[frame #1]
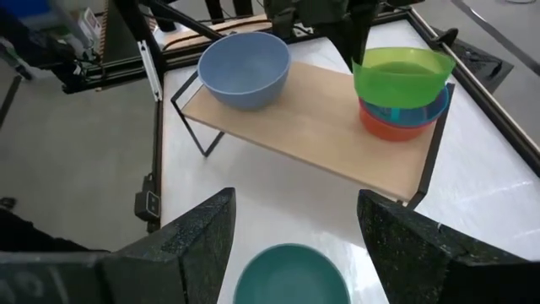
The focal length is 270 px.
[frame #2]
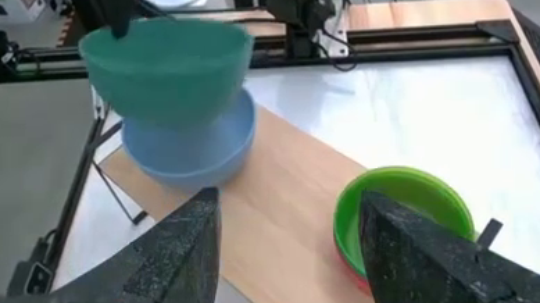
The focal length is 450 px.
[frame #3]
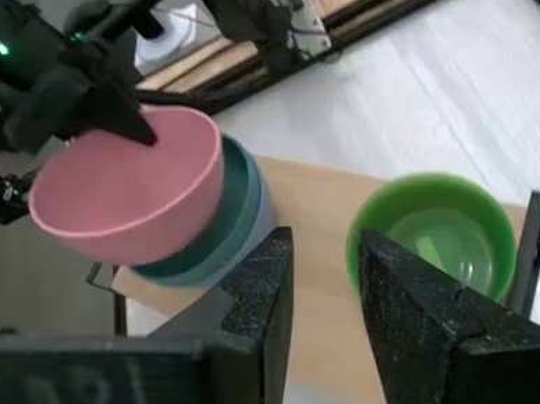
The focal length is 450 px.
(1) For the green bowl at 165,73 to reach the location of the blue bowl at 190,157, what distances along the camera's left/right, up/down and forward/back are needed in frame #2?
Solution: 0.0 centimeters to the right; 7.1 centimeters down; 14.0 centimeters forward
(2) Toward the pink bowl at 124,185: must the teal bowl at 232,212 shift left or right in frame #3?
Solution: left
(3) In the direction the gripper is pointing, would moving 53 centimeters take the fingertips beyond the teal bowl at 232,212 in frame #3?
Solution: yes
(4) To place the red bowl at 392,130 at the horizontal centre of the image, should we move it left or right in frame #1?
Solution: left
